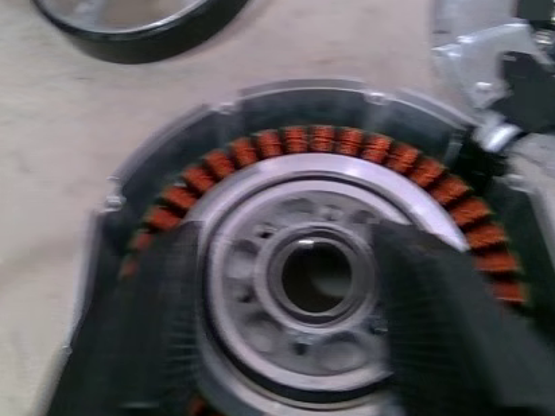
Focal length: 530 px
Report the depth value at the surface at (360,233).

10.6 centimetres.

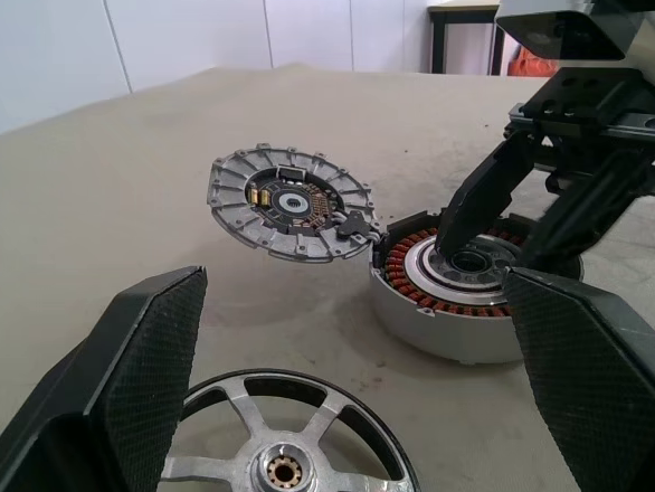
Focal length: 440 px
Report the depth value at the surface at (618,90).

17.9 centimetres.

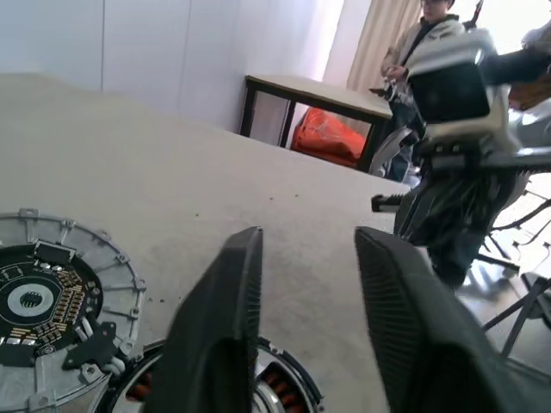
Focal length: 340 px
Report the depth value at the surface at (93,286).

16.2 centimetres.

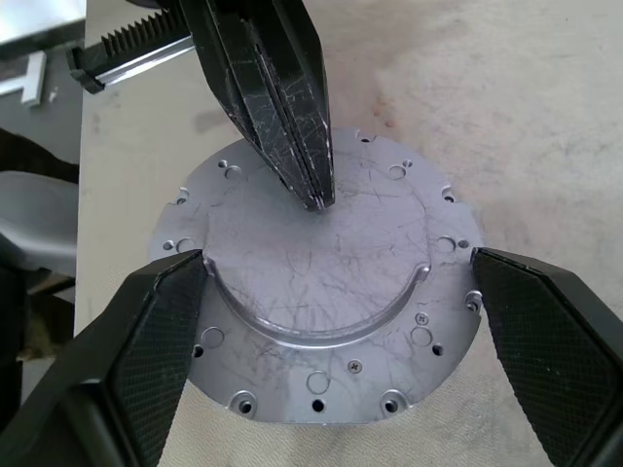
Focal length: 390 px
Report the depth value at the surface at (340,170).

11.4 centimetres.

